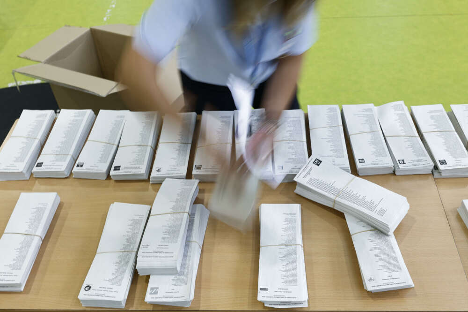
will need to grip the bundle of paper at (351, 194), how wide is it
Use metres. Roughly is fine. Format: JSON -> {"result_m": 0.10}
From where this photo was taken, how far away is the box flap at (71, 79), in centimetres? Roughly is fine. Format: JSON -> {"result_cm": 182}
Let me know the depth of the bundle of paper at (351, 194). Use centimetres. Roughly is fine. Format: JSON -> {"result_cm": 143}
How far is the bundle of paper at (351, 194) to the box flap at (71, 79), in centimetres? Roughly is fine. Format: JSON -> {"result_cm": 100}
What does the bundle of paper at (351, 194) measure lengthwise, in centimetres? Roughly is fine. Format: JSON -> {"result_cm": 30}
